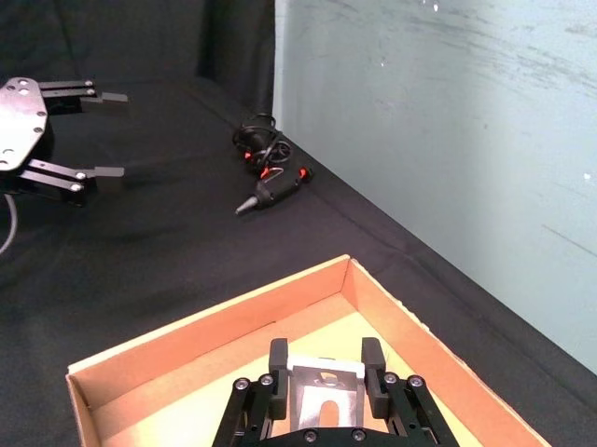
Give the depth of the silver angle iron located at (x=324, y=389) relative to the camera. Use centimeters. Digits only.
15.4
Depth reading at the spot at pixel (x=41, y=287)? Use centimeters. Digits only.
28.2
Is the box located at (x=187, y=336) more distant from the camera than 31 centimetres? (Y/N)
N
